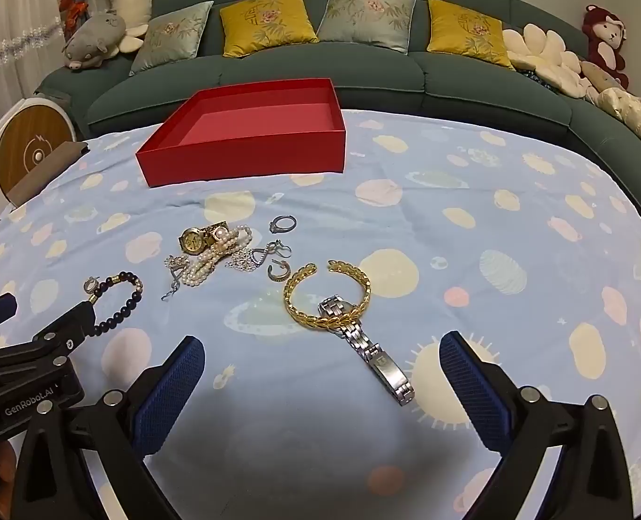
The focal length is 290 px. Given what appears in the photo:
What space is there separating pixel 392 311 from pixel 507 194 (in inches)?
8.71

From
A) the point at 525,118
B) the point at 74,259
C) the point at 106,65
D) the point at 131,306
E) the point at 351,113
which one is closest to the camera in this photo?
the point at 131,306

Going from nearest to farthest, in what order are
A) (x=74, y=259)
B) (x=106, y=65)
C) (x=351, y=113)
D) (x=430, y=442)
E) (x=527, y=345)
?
(x=430, y=442) → (x=527, y=345) → (x=74, y=259) → (x=351, y=113) → (x=106, y=65)

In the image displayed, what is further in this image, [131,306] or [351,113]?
[351,113]

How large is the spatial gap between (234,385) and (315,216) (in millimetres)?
158

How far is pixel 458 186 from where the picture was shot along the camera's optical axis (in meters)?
0.29

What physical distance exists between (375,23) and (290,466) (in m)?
1.39

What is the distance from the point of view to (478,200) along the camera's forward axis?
0.27 meters

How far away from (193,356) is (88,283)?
20.3 cm

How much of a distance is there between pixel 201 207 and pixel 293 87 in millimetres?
297

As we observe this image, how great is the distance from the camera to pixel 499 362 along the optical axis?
158 millimetres

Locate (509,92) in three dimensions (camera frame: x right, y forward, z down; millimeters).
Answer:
(691, 748, -603)

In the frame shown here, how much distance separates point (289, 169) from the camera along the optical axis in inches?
11.71

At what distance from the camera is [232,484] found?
0.384 ft

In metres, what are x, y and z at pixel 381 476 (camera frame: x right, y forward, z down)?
(0.032, 0.120, 0.117)

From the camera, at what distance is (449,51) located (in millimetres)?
919

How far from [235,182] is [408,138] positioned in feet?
0.79

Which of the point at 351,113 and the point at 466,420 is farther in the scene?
the point at 351,113

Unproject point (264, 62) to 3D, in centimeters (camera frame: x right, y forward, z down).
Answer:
(-20.0, 83.0, -69.8)

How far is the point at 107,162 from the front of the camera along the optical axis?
14.18 inches

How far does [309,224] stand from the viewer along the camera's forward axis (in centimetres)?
24.9

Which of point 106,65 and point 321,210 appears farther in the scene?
point 106,65

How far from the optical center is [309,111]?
0.43m
